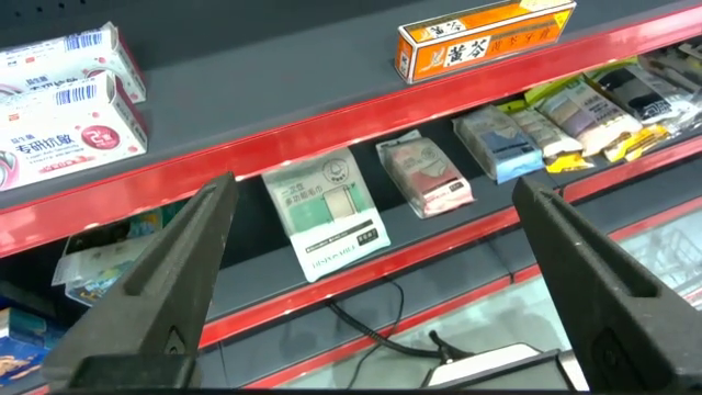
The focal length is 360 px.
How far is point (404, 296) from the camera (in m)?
1.03
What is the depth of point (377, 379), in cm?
111.4
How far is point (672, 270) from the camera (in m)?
1.18
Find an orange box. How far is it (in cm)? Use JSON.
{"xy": [450, 43], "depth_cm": 34.5}
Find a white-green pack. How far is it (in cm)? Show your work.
Position in the image: (327, 213)
Edges: (285, 229), (367, 192)
Span in the image = sqrt((367 - 285)**2 + (229 - 192)**2) = 90 px
Physical span ~ 16.7 cm
Distance from the camera = focal length * physical span / span in the image = 360 * 16.7 / 90 = 66.8 cm
